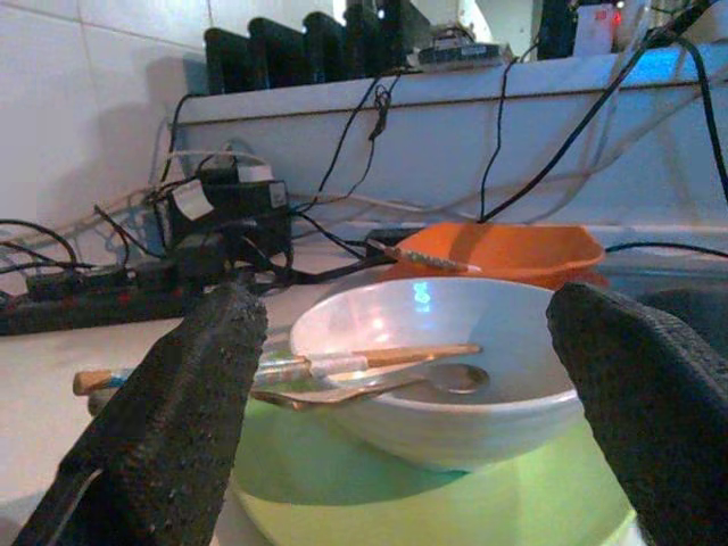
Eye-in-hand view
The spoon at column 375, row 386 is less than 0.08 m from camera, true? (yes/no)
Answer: No.
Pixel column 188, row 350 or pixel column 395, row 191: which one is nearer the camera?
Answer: pixel column 188, row 350
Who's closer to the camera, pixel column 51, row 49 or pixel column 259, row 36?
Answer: pixel column 51, row 49
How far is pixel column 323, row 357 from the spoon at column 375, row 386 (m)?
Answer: 0.027
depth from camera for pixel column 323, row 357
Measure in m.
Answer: 0.198
